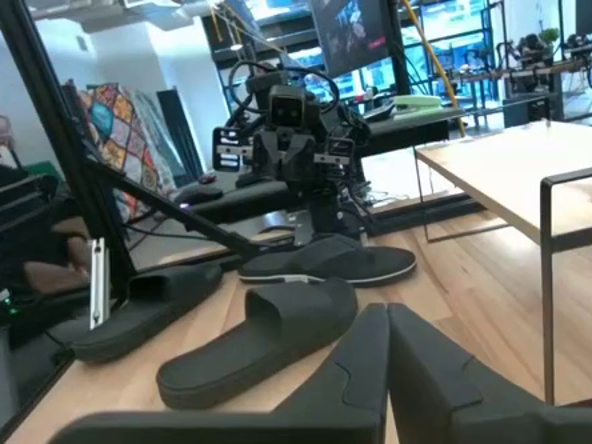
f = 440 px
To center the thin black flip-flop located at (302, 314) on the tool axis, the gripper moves 62 millimeters to the left and 170 millimeters down.
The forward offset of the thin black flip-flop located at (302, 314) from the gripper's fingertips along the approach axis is 295 millimeters.
